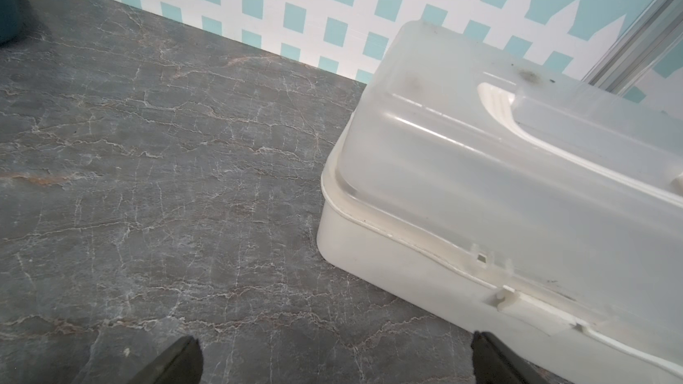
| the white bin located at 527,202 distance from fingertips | 10.6 cm. |
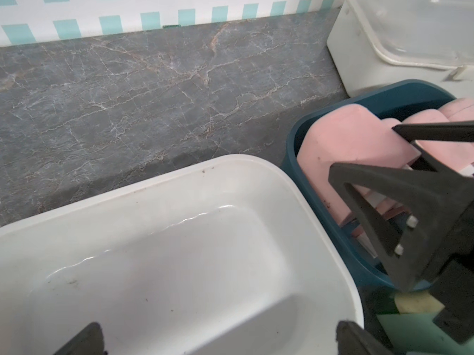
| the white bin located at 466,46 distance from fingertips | 41.7 cm. |
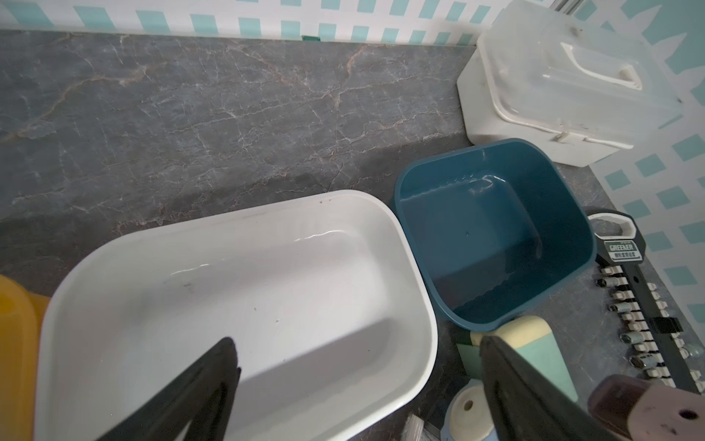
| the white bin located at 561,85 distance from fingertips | 36.9 cm. |
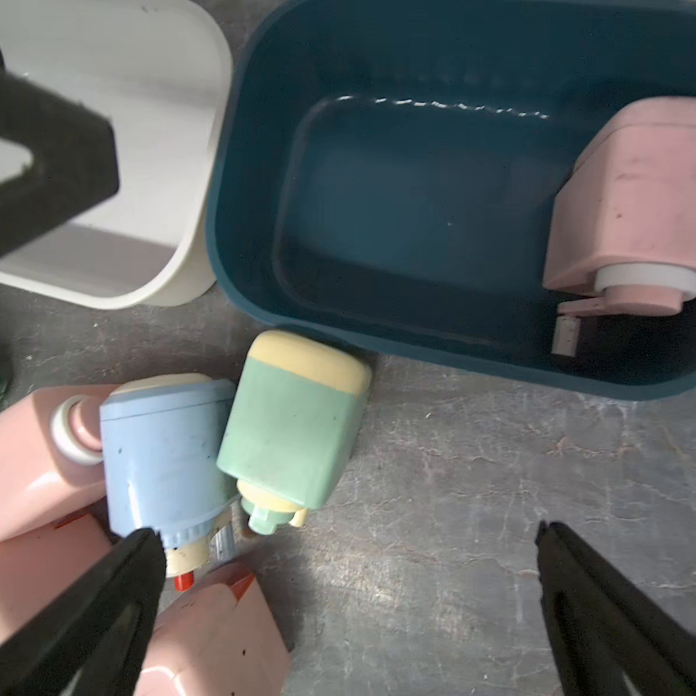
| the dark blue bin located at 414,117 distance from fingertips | 23.9 cm. |
